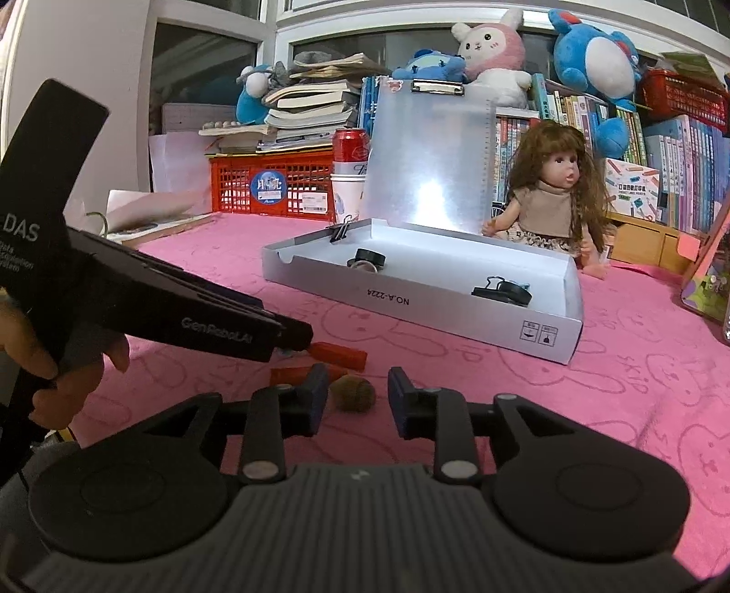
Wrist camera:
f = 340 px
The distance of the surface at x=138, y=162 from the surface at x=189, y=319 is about 0.699 m.
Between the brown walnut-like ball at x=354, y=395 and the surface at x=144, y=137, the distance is 0.740 m.
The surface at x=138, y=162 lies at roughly 0.588 m from the camera.
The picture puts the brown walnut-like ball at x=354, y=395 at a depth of 0.171 m.
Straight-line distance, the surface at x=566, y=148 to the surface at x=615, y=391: 0.377 m.
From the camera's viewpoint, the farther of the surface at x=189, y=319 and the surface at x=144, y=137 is the surface at x=144, y=137.
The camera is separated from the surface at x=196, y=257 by 0.425 m.
